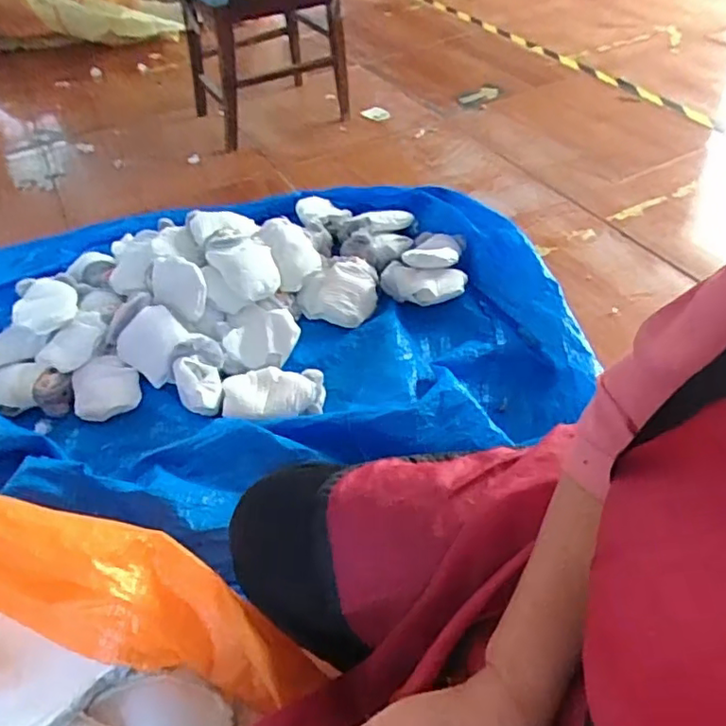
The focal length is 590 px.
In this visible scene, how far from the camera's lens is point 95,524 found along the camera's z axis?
1.852 ft

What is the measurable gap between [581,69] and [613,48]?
16.9cm

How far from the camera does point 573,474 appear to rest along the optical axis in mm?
406

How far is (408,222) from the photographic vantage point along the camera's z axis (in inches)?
54.04

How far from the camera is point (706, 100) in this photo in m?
1.935

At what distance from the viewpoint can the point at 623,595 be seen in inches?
10.21

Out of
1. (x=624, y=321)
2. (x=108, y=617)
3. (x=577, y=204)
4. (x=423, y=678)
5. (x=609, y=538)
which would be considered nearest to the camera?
(x=609, y=538)

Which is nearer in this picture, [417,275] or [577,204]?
[417,275]

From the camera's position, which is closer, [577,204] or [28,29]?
[577,204]

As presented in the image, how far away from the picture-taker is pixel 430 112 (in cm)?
188.2

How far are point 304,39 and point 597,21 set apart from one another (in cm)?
117.0

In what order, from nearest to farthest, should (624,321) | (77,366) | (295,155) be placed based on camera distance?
(77,366) < (624,321) < (295,155)

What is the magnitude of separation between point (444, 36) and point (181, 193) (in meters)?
1.295

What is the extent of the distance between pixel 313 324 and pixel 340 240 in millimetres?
247

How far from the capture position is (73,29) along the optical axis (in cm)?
194.4

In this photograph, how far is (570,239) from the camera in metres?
1.424

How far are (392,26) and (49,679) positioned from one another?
96.14 inches

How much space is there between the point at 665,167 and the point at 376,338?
106.2cm

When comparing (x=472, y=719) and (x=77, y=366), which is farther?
(x=77, y=366)

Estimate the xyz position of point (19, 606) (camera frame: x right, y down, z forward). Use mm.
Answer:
(-317, 225, 546)

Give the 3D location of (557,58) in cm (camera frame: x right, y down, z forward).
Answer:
(71.5, -112.2, 217.6)

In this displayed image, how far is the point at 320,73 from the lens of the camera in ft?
5.900

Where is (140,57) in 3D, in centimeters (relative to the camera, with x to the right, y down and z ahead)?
(-75.3, -103.4, 200.0)
